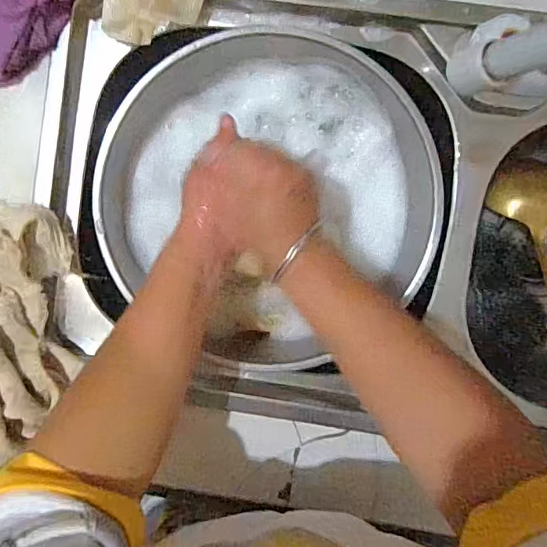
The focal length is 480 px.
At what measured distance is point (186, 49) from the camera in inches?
16.64

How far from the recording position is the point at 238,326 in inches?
20.16

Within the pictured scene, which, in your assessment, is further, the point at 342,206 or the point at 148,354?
the point at 342,206

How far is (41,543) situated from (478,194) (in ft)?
1.396

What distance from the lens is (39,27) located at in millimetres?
384

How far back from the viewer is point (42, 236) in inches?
16.76

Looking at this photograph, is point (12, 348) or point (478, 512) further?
point (12, 348)

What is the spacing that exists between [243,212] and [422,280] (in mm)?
196

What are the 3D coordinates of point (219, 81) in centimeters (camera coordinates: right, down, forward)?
(-5.9, -20.8, 48.8)

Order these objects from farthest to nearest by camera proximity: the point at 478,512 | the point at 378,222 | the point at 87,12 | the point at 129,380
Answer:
the point at 378,222 → the point at 87,12 → the point at 129,380 → the point at 478,512

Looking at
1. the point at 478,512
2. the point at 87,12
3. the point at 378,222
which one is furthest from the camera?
the point at 378,222

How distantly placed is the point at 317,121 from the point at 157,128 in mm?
174

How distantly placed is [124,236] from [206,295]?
15.6 cm

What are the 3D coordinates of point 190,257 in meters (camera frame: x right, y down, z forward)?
(-0.069, -0.015, 0.387)

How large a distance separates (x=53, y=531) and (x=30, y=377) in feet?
0.635

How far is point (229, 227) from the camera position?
39.3 centimetres

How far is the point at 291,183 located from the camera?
1.194ft

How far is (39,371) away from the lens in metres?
0.433

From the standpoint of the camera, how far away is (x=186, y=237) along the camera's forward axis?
390 millimetres

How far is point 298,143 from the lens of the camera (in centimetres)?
51.6

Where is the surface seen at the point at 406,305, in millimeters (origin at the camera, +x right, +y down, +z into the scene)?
(125, 26, 476)

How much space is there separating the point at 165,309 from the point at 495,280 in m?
0.424
